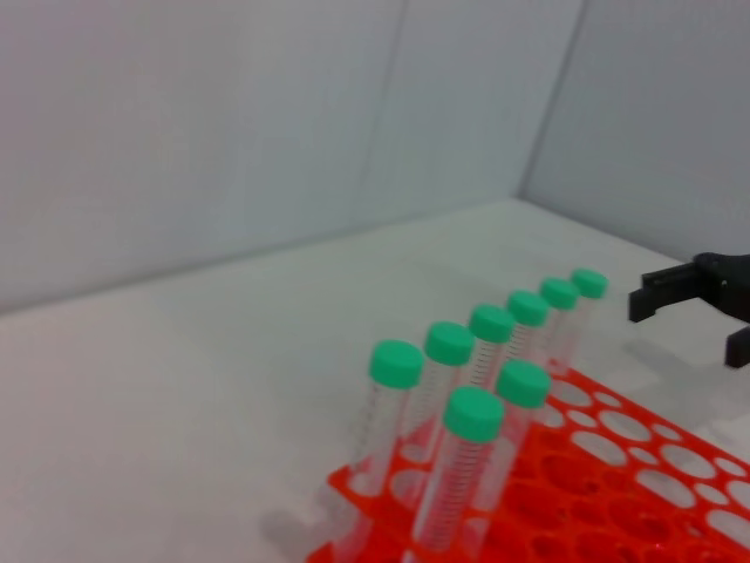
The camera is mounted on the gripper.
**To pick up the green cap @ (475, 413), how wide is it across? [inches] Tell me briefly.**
In reality, the green cap @ (475, 413) is 0.8 inches wide.

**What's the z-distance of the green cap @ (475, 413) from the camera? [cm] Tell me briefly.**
In camera coordinates, the green cap @ (475, 413) has a depth of 25.6 centimeters.

